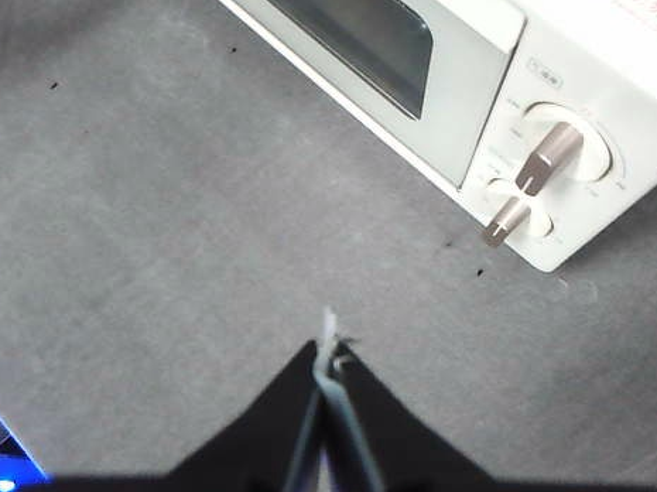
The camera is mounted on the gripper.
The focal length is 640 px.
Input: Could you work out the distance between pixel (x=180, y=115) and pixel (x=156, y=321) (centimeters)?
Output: It comes to 13.3 cm.
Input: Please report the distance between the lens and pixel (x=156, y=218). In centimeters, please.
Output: Somewhere near 39.0 cm.
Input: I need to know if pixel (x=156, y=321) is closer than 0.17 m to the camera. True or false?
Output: False.
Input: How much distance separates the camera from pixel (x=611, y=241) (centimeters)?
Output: The camera is 37.3 cm from pixel (x=611, y=241).
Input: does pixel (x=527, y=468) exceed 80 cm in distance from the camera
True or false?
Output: False.
